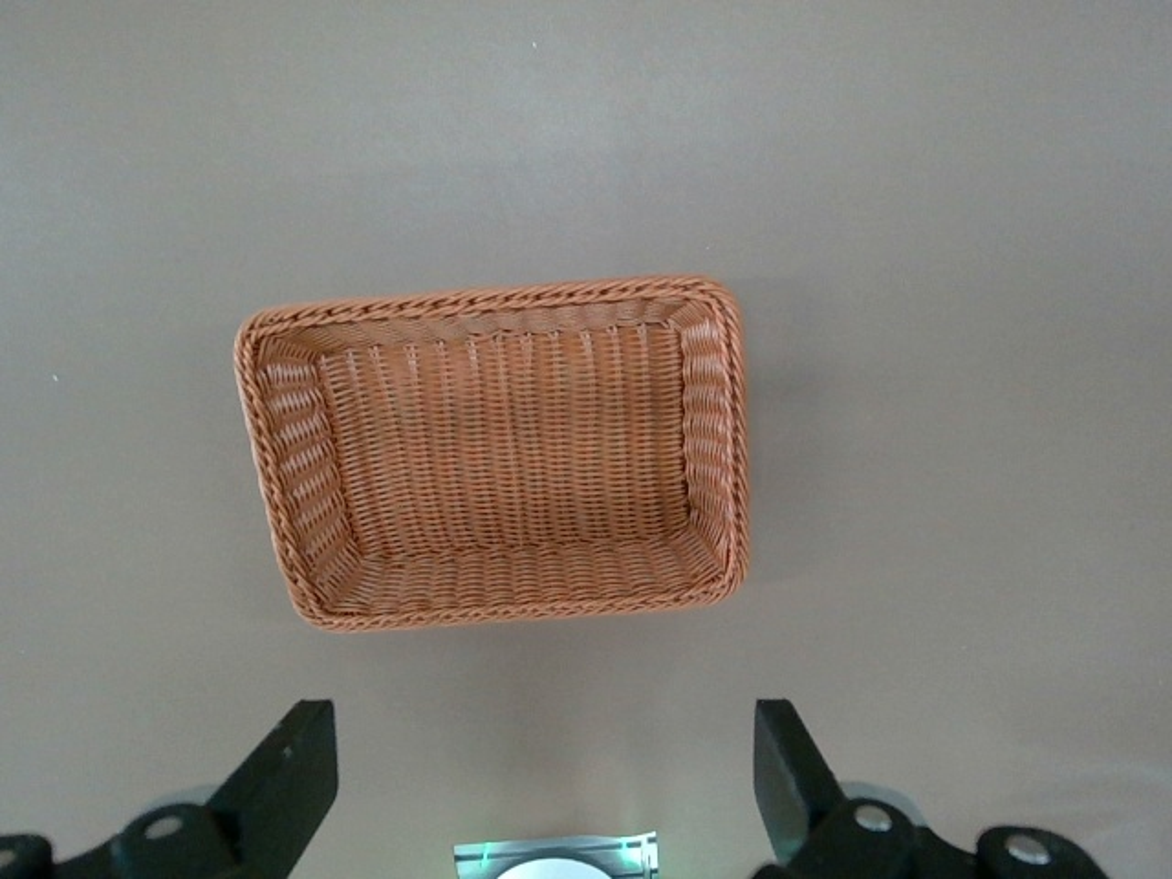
Input: How wide is the brown basket from the gripper's point of view? No need to be exact.
Output: roughly 237 mm
Input: Estimate how far from the lens the brown basket is. No need to be exact.
Output: roughly 555 mm
Input: What's the physical length of the brown basket? No need to be exact.
Output: roughly 337 mm
